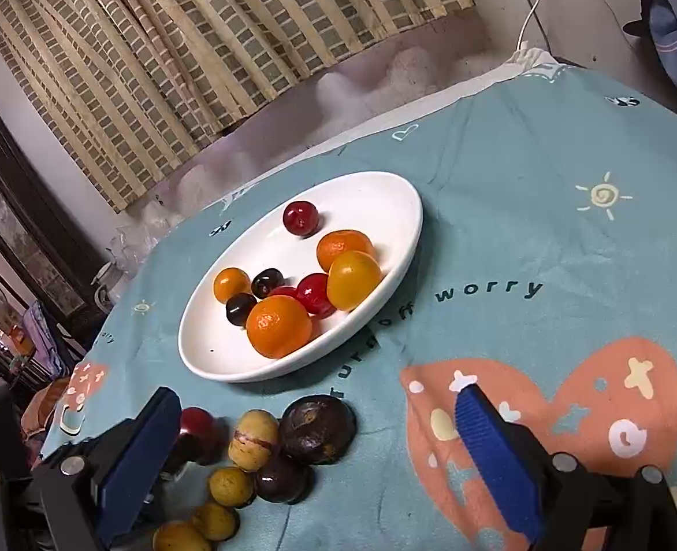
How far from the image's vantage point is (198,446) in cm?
20.5

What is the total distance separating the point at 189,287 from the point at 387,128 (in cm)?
37.9

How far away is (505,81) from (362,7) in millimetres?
587

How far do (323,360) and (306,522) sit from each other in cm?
11.3

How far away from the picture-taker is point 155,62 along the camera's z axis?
788 millimetres

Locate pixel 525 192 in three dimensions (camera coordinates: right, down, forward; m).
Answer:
(0.147, -0.066, 0.246)

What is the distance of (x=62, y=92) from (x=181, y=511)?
1427mm

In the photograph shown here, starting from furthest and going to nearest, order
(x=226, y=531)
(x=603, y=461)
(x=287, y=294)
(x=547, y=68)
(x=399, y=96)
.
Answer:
(x=399, y=96) > (x=547, y=68) > (x=287, y=294) > (x=226, y=531) > (x=603, y=461)

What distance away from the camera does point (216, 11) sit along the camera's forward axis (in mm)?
713

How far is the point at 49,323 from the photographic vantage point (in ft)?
4.847

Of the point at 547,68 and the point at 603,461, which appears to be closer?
the point at 603,461

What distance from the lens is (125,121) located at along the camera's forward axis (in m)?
1.015

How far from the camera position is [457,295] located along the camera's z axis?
0.224m

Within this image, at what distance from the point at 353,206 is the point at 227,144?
92.0 centimetres

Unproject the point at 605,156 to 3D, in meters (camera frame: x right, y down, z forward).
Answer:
(0.215, -0.097, 0.214)

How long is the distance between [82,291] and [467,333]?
1704mm

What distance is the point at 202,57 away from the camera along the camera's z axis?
2.531 feet

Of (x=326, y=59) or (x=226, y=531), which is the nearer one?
(x=226, y=531)

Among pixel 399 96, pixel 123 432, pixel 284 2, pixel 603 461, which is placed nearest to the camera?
pixel 123 432

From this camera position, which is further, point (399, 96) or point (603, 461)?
point (399, 96)

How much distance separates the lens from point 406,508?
0.140m

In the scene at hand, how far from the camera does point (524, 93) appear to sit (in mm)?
348

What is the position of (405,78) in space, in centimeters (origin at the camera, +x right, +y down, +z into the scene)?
(20.2, -57.7, 91.9)
